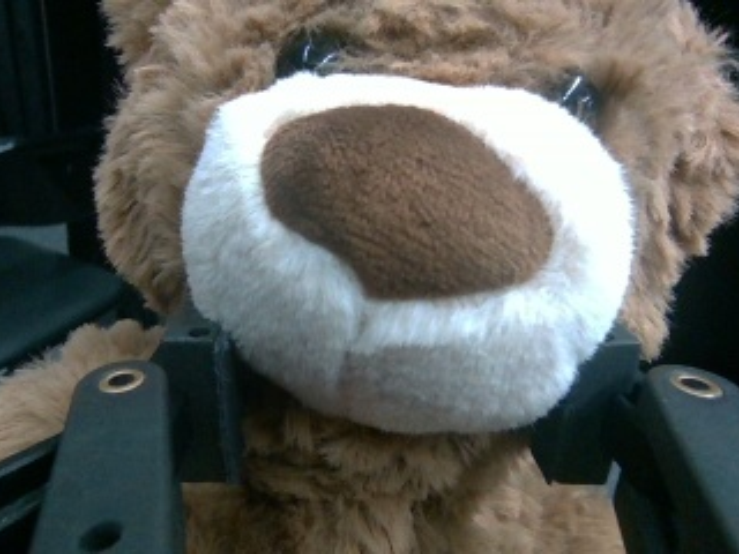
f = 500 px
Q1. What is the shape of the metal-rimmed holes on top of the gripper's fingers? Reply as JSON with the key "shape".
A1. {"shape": "round"}

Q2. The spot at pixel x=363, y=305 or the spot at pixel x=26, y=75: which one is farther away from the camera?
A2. spot at pixel x=26, y=75

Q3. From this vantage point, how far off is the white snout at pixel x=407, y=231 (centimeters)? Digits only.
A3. 6.6

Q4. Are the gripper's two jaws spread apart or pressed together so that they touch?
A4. The two jaws are spread apart.

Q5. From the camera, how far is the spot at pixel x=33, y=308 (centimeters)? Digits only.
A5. 84.5

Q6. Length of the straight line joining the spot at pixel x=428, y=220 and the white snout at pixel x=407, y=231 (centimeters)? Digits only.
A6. 0.3

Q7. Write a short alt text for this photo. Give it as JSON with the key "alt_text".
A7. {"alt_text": "Close-up of a fluffy brown stuffed animal's face behind the black fingers of a gripper"}

